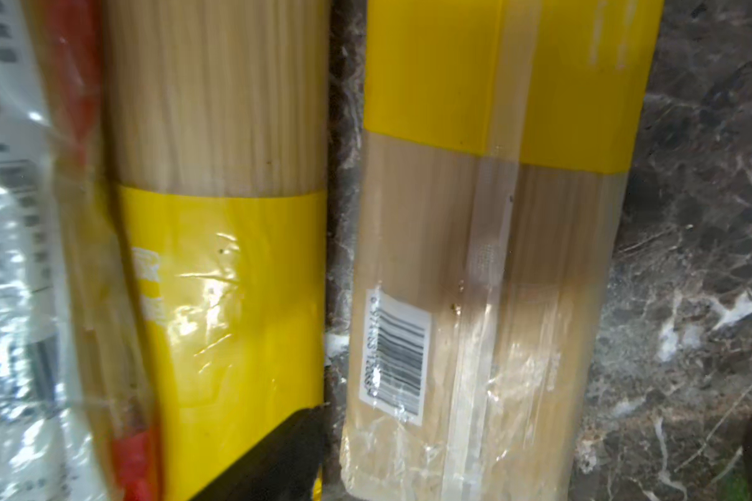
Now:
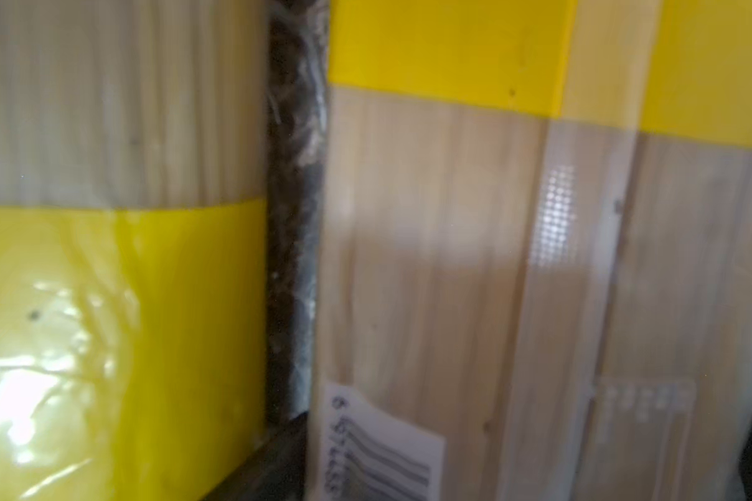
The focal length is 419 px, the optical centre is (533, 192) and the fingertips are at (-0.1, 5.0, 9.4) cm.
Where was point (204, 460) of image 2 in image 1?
[297, 333]
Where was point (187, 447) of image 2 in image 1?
[289, 324]
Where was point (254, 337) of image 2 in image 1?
[320, 267]
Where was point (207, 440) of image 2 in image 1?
[298, 322]
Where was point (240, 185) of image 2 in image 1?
[316, 182]
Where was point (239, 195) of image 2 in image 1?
[315, 188]
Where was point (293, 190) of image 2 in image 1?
[340, 183]
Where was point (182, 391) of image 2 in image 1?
[287, 294]
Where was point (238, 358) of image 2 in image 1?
[313, 279]
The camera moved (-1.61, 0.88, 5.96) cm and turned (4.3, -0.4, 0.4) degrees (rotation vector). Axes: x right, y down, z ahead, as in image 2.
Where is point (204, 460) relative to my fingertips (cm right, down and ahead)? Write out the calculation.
In image 1: (297, 333)
Lens distortion: small
Without the rotation = (297, 333) rotated by (-4.3, 0.4, -0.4) degrees = (295, 370)
Disparity in x = 295 - 204 = 91 px
Pixels from centre = 295 - 533 = -238 px
Depth = (focal length * move right - pixels from centre * move ahead) / disparity = (419 * (-1.61) - (-238) * 5.96) / 91 = (-674.59 - (-1418.48)) / 91 = 743.89 / 91 = 8.2 cm
Right of the camera ~ -6.5 cm
Down from the camera ~ 4.9 cm
From the fingertips = (right, down, depth) - fingertips = (-6.5, 4.9, 8.2) - (-0.1, 5.0, 9.4) = (-6.4, -0.1, -1.2) cm
Between the fingers? no
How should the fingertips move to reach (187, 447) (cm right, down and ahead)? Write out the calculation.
In image 1: (289, 324)
Lens distortion: small
Without the rotation = (289, 324) rotated by (-4.3, 0.4, -0.4) degrees = (287, 361)
Disparity in x = 287 - 187 = 100 px
Pixels from centre = 287 - 533 = -246 px
Depth = (focal length * move right - pixels from centre * move ahead) / disparity = (419 * (-1.61) - (-246) * 5.96) / 100 = (-674.59 - (-1466.16)) / 100 = 791.57 / 100 = 7.9 cm
Right of the camera ~ -6.6 cm
Down from the camera ~ 4.5 cm
From the fingertips = (right, down, depth) - fingertips = (-6.6, 4.5, 7.9) - (-0.1, 5.0, 9.4) = (-6.5, -0.5, -1.5) cm
Between the fingers? no
